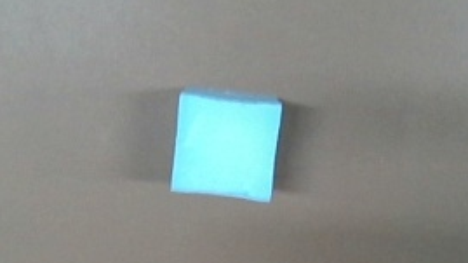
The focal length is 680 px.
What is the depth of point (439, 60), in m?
0.45
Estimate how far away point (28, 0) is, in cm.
44.8
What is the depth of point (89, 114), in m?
0.46
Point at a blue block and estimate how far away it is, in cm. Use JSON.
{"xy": [228, 133], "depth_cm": 39.8}
